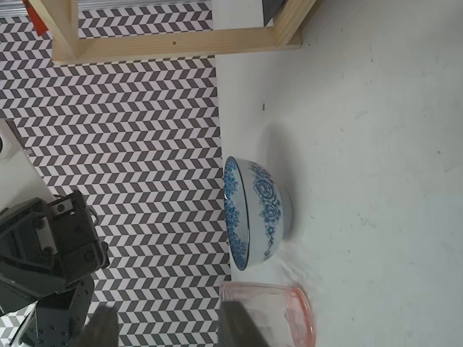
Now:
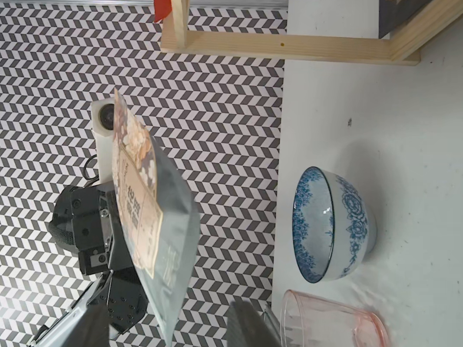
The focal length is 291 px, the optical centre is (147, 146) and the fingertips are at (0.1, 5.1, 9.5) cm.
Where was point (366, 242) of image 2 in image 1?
[282, 223]
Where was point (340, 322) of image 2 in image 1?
[271, 304]
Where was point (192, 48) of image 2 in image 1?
[84, 57]
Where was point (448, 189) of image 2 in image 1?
[333, 164]
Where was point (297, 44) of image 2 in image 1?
[189, 41]
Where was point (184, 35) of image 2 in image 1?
[71, 46]
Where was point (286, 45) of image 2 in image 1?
[178, 43]
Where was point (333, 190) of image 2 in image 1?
[244, 179]
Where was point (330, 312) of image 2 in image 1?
[259, 297]
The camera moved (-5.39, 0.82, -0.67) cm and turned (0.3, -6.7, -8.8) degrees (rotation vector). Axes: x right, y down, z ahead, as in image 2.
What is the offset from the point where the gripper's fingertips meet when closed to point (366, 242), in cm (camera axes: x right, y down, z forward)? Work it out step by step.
Match in image 1: (282, 223)
Lens distortion: small
Corrected for the turn = (282, 223) rotated by (-0.3, 6.7, 8.8) degrees = (311, 253)
Disparity in x = 311 - 366 = -55 px
Pixels from centre = 311 - 147 = 164 px
Depth = (focal length * move right - pixels from centre * move ahead) / disparity = (291 * (-5.39) - 164 * (-0.67)) / (-55) = (-1568.49 - (-109.88)) / (-55) = -1458.61 / (-55) = 26.5 cm
Right of the camera ≈ 19.8 cm
Down from the camera ≈ 8.1 cm
Offset = (right, down, depth) - fingertips = (19.8, 8.1, 26.5) - (0.1, 5.1, 9.5) = (19.7, 3.0, 17.0) cm
Would closing now pinch that exact spot? no
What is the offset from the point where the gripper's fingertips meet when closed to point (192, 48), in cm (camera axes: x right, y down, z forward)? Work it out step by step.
Match in image 1: (84, 57)
Lens distortion: small
Corrected for the turn = (84, 57) rotated by (-0.3, 6.7, 8.8) degrees = (133, 54)
Disparity in x = 133 - 192 = -59 px
Pixels from centre = 133 - 147 = -14 px
Depth = (focal length * move right - pixels from centre * move ahead) / disparity = (291 * (-5.39) - (-14) * (-0.67)) / (-59) = (-1568.49 - 9.38) / (-59) = -1577.87 / (-59) = 26.7 cm
Right of the camera ≈ 4.1 cm
Down from the camera ≈ -8.4 cm
Offset = (right, down, depth) - fingertips = (4.1, -8.4, 26.7) - (0.1, 5.1, 9.5) = (4.0, -13.5, 17.2) cm
Would closing now pinch that exact spot? no
